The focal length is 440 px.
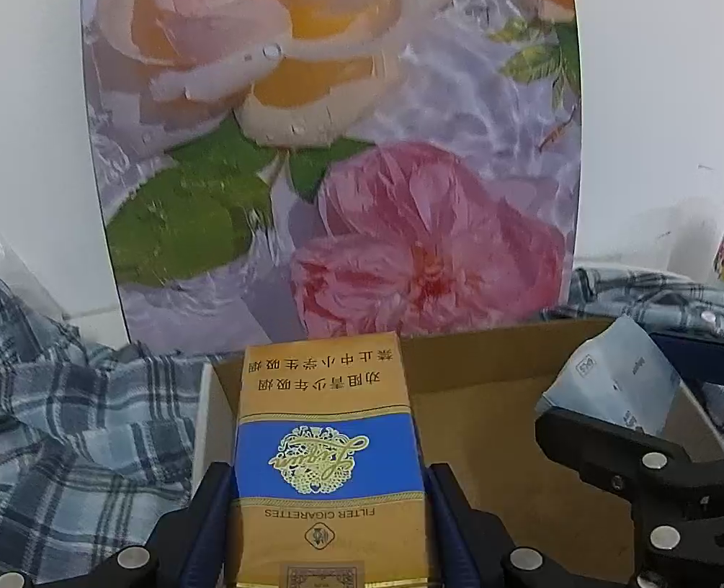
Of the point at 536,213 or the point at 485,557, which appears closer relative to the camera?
the point at 485,557

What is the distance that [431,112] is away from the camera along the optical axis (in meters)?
0.234

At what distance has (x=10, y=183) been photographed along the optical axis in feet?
0.787

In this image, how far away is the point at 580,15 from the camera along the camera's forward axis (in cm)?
26.0

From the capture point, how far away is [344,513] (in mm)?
95

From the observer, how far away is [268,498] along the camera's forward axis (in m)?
0.098

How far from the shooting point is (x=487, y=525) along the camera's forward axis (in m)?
0.082

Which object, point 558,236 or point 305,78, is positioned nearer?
point 305,78

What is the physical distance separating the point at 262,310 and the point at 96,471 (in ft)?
0.436

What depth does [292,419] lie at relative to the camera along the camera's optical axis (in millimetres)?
116

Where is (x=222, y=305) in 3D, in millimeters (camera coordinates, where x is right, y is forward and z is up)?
(-83, 255, -6)

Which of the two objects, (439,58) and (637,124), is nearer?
(439,58)

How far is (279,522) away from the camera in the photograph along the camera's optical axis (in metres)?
0.093

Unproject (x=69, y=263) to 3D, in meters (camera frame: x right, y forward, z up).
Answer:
(-0.223, 0.287, 0.031)

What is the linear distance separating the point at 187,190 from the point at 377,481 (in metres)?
0.194

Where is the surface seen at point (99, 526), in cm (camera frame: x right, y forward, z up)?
(-12.3, 16.0, -10.6)

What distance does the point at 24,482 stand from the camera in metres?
0.154

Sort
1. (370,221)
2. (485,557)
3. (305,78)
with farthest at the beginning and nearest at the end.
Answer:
1. (370,221)
2. (305,78)
3. (485,557)

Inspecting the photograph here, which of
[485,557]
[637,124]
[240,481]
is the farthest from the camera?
[637,124]

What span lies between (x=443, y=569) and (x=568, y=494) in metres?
0.132

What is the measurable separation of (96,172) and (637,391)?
0.283 metres

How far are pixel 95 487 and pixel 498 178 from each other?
0.280 meters

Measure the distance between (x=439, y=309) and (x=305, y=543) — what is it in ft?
0.666
